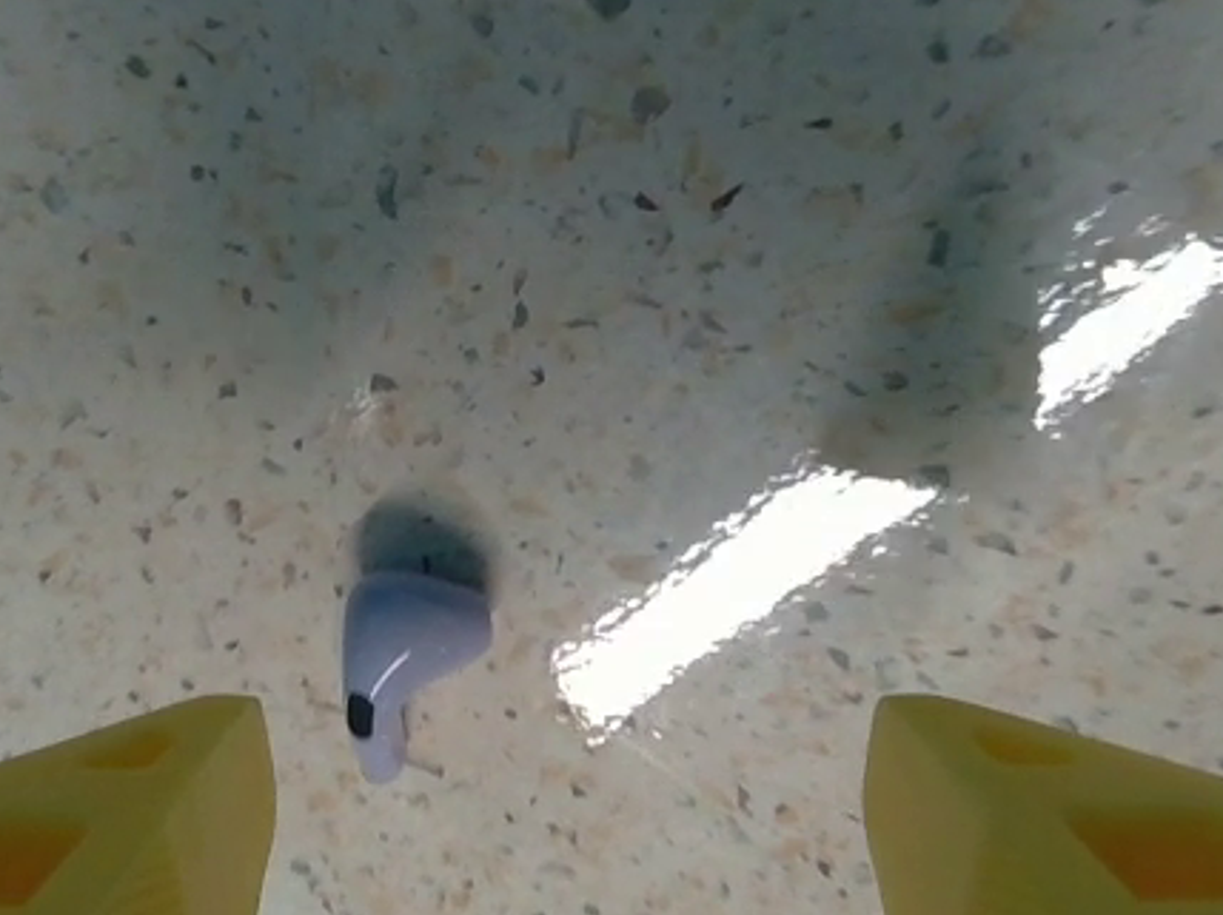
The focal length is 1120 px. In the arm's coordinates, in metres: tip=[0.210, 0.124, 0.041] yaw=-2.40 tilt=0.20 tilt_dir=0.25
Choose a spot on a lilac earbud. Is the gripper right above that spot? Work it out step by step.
Lilac earbud: pixel (417, 628)
Going straight down, the gripper lands at: (618, 549)
Offset right in the image ≈ -0.021 m
Offset up in the image ≈ -0.007 m
Image right, in the arm's axes = (cos(yaw), sin(yaw)) = (cos(-2.40), sin(-2.40)) = (-0.737, -0.675)
Image up, in the arm's axes = (-sin(yaw), cos(yaw)) = (0.675, -0.737)
Move = offset right * image right + offset up * image up = -0.021 * (-0.737, -0.675) + (-0.007) * (0.675, -0.737) = (0.011, 0.019) m
New position = tip + move = (0.210, 0.124) + (0.011, 0.019) = (0.221, 0.143) m
Length of the move = sqrt(0.011^2 + 0.019^2) = 0.022 m
Lined up (within 0.02 m)? 0.022 >= 0.02, so no
